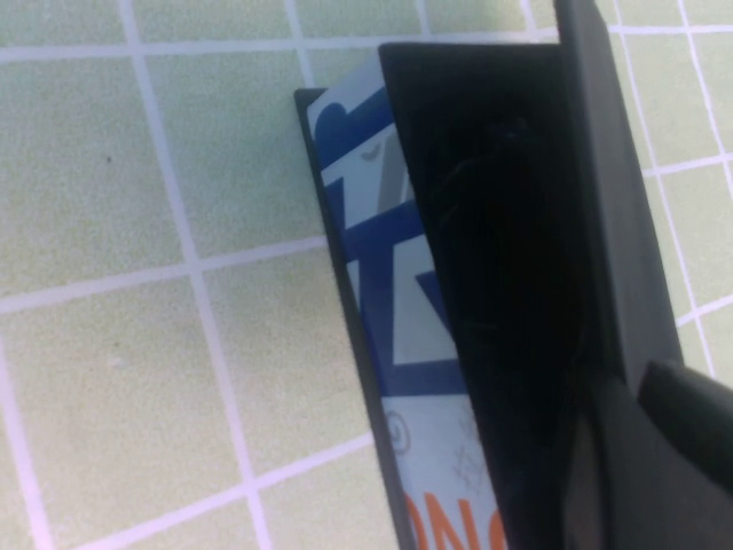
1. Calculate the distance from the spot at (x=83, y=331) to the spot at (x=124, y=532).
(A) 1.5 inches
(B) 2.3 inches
A
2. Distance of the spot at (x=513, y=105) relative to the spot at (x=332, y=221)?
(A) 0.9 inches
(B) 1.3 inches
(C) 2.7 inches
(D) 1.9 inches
D
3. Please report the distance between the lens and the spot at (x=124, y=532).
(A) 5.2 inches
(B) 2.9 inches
A
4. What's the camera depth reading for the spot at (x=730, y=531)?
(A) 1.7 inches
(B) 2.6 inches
B
